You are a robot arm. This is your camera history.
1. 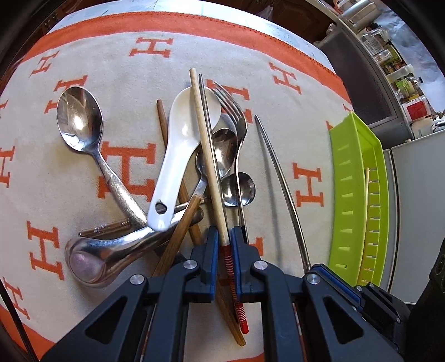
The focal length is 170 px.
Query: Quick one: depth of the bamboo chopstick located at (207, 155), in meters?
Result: Approx. 0.118 meters.
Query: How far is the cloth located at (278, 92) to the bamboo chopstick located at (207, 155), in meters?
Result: Approx. 0.133 meters.
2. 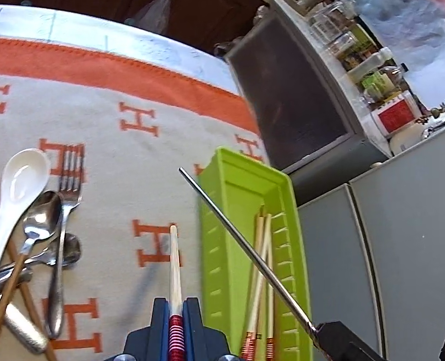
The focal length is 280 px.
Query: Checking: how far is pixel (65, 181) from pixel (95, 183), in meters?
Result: Approx. 0.029 meters.
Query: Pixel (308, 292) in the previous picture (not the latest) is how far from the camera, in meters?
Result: Approx. 0.057 meters.
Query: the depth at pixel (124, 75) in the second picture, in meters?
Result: Approx. 0.336 meters.
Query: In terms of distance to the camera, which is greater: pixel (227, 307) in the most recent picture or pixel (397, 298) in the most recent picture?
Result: Pixel (397, 298) in the most recent picture.
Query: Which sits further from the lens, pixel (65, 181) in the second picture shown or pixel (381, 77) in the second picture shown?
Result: Pixel (381, 77) in the second picture shown.
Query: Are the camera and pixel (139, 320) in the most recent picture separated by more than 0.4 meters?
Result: No.
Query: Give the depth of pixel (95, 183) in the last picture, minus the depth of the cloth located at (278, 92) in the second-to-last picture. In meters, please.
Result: 0.068 meters.
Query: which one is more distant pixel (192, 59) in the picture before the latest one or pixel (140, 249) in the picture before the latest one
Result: Pixel (192, 59) in the picture before the latest one.
